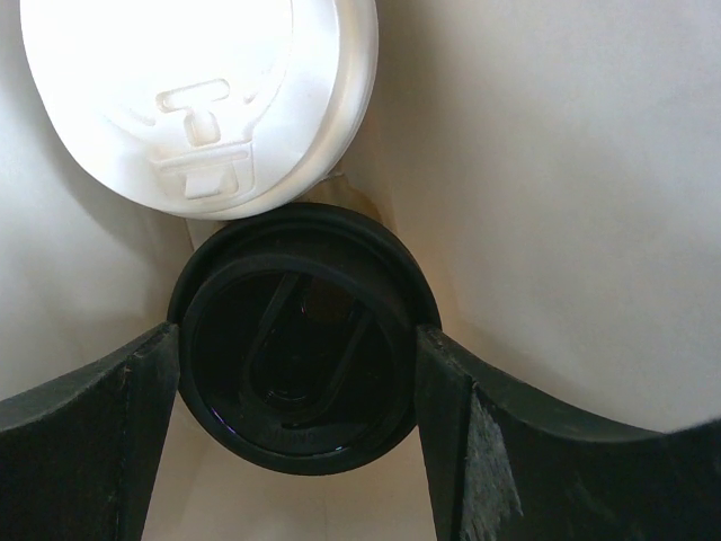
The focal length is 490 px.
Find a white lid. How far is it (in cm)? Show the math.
Pixel: (204, 92)
Edges: (46, 109), (364, 109)
Size in the image = 364 - 46 = 318 px
Physical size ≈ 8.0 cm
Distance = focal length × physical size / size in the image = 490 × 8.0 / 318 = 12.3 cm
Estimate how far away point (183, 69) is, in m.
0.12
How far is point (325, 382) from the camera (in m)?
0.14
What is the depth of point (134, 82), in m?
0.12
